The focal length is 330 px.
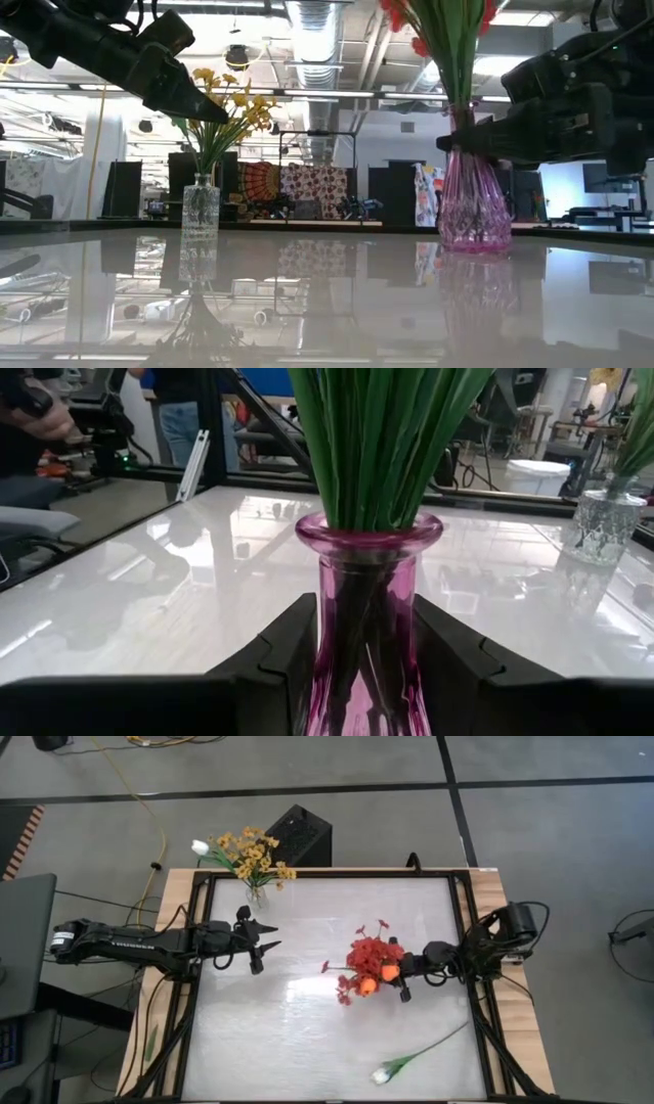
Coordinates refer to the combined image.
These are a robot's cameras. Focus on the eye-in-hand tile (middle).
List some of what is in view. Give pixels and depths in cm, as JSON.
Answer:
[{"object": "pink vase", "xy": [365, 622], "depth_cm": 8.3}]

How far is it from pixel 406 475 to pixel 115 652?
0.269 meters

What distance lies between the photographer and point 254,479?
0.686m

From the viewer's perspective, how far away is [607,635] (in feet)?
0.958

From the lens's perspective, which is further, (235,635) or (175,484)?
(175,484)

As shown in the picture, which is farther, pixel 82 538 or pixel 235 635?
pixel 82 538

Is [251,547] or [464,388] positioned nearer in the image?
[464,388]

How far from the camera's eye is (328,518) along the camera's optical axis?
0.277 ft

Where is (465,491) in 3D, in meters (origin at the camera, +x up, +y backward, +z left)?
(0.124, -0.658, -0.268)

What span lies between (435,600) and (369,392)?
29.2 centimetres

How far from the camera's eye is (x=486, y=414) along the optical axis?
367 millimetres

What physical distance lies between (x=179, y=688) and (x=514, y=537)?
555mm

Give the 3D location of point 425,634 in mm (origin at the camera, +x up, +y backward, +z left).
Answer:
(-21, -84, -24)

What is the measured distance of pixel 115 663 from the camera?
240 millimetres

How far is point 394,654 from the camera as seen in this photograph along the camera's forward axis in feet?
0.280

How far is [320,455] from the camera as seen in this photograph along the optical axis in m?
0.079

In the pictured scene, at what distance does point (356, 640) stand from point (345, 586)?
0.014 m

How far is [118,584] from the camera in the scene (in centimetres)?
33.9
